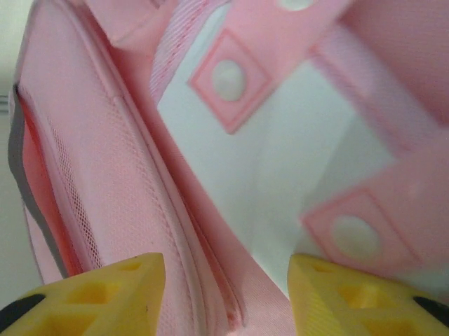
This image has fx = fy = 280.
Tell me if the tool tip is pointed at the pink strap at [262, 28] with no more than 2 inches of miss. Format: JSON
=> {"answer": false}
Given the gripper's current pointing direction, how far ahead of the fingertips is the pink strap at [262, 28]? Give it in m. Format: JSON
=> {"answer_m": 0.013}
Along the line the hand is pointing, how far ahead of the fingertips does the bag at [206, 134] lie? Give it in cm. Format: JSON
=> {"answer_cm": 1.9}
